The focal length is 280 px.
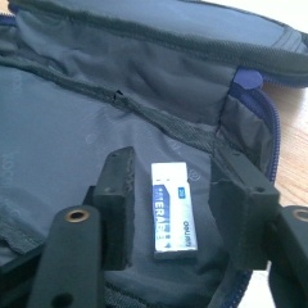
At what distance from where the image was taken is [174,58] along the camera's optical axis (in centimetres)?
15.2

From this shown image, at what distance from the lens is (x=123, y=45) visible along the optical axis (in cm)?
16.4

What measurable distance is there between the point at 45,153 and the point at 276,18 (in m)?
0.213

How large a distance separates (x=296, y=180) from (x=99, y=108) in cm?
11.8

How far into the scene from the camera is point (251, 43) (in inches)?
5.31

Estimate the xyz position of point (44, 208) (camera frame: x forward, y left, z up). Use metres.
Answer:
(0.132, 0.052, -0.026)

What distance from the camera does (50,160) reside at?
0.148 metres

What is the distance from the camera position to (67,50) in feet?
0.593

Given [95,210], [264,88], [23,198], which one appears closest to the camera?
[95,210]

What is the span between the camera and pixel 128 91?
172 millimetres

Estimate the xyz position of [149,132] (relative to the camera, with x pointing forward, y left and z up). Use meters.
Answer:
(0.158, 0.003, 0.012)

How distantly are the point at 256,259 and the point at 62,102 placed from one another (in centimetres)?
14.0

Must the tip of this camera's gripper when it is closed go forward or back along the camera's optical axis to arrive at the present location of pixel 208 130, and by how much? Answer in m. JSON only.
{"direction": "forward", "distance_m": 0.043}

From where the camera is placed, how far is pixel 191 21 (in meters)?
0.164

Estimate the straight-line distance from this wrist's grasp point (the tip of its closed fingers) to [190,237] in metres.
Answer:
0.029

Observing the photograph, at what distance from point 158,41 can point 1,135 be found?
0.102 meters

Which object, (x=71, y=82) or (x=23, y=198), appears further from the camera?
(x=71, y=82)

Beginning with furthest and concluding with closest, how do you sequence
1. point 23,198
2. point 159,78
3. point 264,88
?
1. point 264,88
2. point 159,78
3. point 23,198

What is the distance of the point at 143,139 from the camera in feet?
0.509

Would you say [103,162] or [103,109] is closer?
[103,162]

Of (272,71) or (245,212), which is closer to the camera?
(245,212)

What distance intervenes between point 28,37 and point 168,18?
96 mm

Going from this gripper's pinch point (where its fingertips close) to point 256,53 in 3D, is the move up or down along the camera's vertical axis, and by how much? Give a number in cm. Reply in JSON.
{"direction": "up", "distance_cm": 5.4}

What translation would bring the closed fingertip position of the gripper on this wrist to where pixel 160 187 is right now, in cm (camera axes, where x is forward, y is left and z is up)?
(1.5, 0.4, -0.9)

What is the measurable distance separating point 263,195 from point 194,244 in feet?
0.167

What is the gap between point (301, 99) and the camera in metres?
0.182

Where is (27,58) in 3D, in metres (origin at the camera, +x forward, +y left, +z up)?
(0.184, 0.085, 0.064)
